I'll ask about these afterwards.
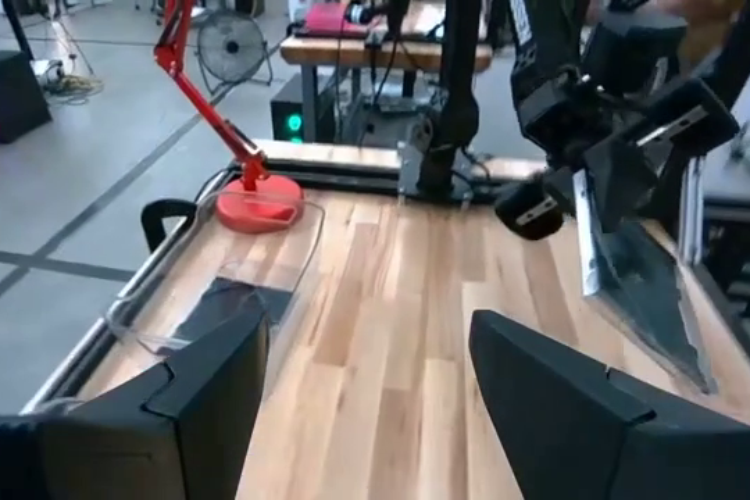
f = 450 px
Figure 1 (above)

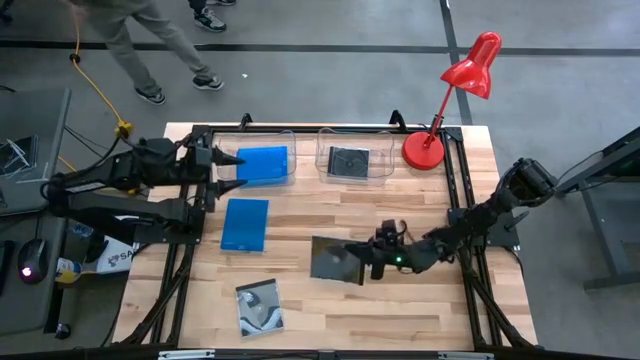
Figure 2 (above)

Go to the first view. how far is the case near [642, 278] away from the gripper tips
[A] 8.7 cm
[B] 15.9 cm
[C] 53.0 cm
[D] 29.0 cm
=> [D] 29.0 cm
